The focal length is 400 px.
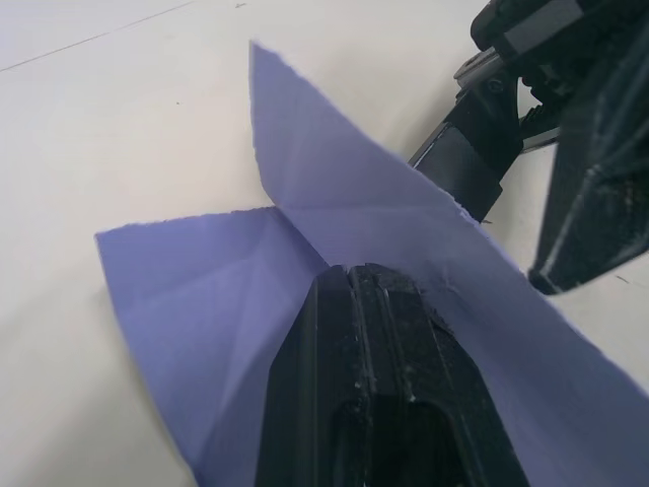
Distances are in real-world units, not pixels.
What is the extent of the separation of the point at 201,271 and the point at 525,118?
0.404 ft

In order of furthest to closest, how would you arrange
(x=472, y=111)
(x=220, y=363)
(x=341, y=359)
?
(x=472, y=111) > (x=220, y=363) > (x=341, y=359)

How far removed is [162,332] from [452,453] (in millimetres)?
67

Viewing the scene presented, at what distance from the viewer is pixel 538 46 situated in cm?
10.6

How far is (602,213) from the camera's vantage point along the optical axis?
0.210 feet

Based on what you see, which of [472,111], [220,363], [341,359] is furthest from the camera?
[472,111]

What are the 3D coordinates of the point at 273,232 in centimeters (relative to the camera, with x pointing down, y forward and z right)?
(-0.3, 11.5, -1.5)

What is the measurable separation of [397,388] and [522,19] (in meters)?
0.10

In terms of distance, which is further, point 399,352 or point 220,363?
point 220,363

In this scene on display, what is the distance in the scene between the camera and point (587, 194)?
6.3cm

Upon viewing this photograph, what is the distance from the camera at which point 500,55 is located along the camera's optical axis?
11.9 centimetres

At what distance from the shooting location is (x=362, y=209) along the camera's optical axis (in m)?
0.09

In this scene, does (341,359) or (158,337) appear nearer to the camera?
(341,359)

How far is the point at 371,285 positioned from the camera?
0.07 m

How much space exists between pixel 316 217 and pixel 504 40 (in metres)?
0.07

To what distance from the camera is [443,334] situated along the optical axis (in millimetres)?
67

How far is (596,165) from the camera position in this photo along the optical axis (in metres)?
0.06

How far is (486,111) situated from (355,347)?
0.11 meters

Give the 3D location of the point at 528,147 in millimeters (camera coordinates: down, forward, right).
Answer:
(-35, 144, 74)

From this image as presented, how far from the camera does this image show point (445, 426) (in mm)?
54

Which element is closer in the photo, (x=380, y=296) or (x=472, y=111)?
(x=380, y=296)

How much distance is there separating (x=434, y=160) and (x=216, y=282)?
74 millimetres

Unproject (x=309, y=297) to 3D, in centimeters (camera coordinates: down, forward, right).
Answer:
(1.0, 7.5, -0.3)
